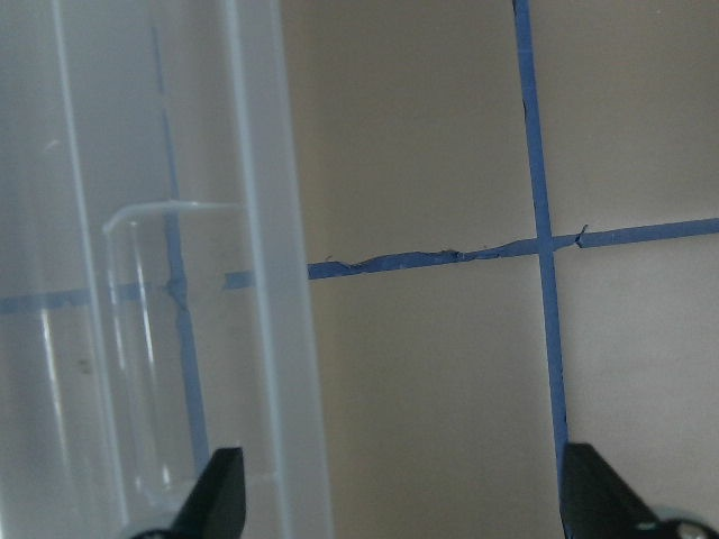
Point x=152, y=302 lies at roughly 32 cm from the camera.
The estimated distance from point x=165, y=265 to point x=413, y=500 is 22 cm.
The segment joining point x=79, y=53 and point x=455, y=161 has a length of 24 cm.
The distance separating point x=152, y=302 and point x=167, y=87 is roughly 13 cm.
